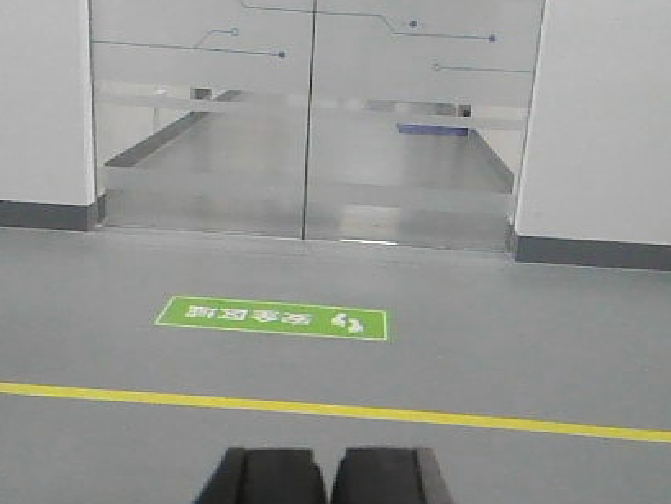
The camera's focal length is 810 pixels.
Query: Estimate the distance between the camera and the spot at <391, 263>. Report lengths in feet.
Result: 10.8 feet
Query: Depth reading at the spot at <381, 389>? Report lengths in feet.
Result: 7.2 feet
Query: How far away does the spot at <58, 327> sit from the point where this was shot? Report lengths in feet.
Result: 8.1 feet
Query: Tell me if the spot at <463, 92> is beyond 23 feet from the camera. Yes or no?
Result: no
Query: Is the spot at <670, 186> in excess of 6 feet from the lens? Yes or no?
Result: yes
